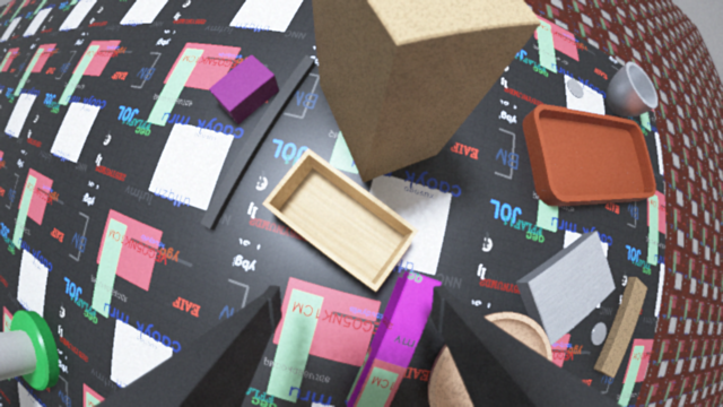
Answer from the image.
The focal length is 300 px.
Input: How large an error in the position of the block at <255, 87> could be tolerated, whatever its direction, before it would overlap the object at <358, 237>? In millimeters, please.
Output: 71
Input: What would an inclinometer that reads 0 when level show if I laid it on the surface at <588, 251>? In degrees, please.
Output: 0
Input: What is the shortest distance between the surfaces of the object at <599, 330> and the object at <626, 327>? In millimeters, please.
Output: 6
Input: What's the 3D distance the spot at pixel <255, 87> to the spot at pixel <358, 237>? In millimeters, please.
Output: 141
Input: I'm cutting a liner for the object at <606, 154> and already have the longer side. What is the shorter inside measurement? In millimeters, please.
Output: 82
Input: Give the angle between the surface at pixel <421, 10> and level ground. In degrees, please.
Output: 0
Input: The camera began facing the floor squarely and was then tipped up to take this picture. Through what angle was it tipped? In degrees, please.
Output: 12
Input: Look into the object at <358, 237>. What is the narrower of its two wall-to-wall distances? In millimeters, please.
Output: 42
